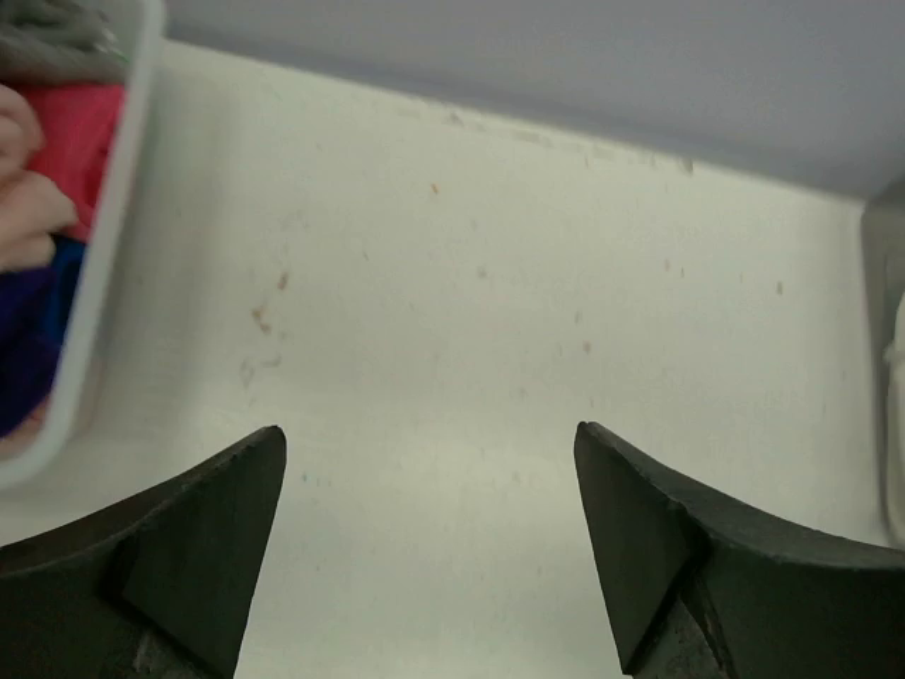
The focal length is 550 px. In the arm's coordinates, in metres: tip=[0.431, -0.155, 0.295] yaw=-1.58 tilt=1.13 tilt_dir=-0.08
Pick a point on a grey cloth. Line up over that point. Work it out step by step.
Grey cloth: at (54, 41)
Going straight down, the gripper lands at: (391, 481)
Error right in the image ≈ -0.211 m
Error up in the image ≈ 0.244 m
Image right, in the arm's axes = (cos(yaw), sin(yaw)) = (cos(-1.58), sin(-1.58)) = (-0.009, -1.000)
Image up, in the arm's axes = (-sin(yaw), cos(yaw)) = (1.000, -0.009)
Move = error right × image right + error up × image up = -0.211 × (-0.009, -1.000) + 0.244 × (1.000, -0.009) = (0.246, 0.209) m
Goal = tip + move = (0.431, -0.155) + (0.246, 0.209) = (0.677, 0.054) m
Distance to move = √(0.246² + 0.209²) = 0.323 m
Lined up before the move (within 0.02 m)? 0.323 ≥ 0.02, so no
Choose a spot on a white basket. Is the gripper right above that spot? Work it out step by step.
White basket: at (77, 367)
Going straight down, the gripper lands at: (391, 481)
Error right in the image ≈ -0.183 m
Error up in the image ≈ 0.056 m
Image right, in the arm's axes = (cos(yaw), sin(yaw)) = (cos(-1.58), sin(-1.58)) = (-0.009, -1.000)
Image up, in the arm's axes = (-sin(yaw), cos(yaw)) = (1.000, -0.009)
Move = error right × image right + error up × image up = -0.183 × (-0.009, -1.000) + 0.056 × (1.000, -0.009) = (0.058, 0.182) m
Goal = tip + move = (0.431, -0.155) + (0.058, 0.182) = (0.489, 0.027) m
Distance to move = √(0.058² + 0.182²) = 0.191 m
Lined up (within 0.02 m)? 0.191 ≥ 0.02, so no
